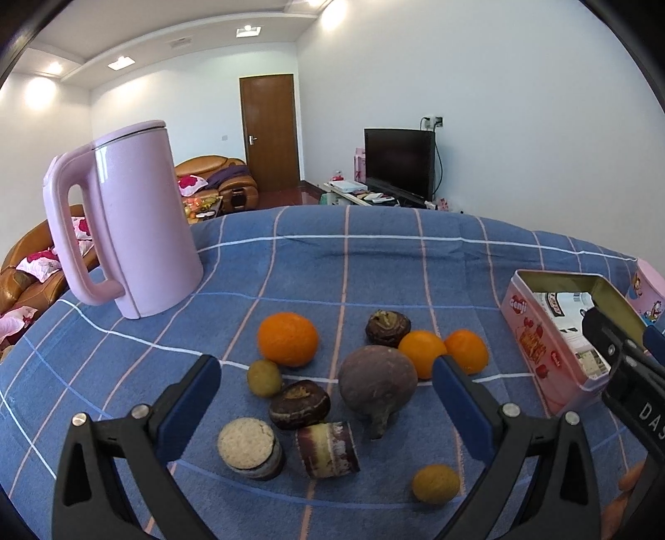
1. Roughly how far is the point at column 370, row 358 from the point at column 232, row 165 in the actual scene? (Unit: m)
about 3.822 meters
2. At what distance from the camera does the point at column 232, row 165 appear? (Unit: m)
about 3.240 meters
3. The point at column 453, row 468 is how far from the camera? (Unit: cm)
about 11.1 centimeters
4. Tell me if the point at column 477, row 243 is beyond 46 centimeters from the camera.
no
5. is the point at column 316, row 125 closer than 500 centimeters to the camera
yes
